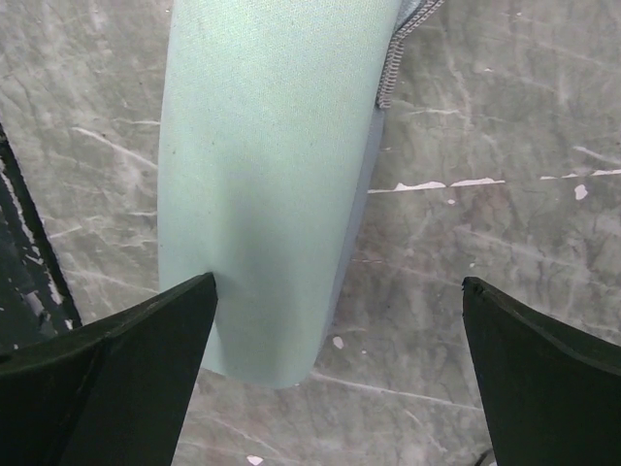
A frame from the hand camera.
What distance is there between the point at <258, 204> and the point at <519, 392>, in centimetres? 9.2
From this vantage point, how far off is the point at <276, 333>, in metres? 0.158
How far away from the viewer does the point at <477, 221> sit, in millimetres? 194
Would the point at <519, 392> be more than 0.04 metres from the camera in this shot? yes
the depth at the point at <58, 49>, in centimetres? 17.8
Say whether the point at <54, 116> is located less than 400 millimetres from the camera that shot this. yes
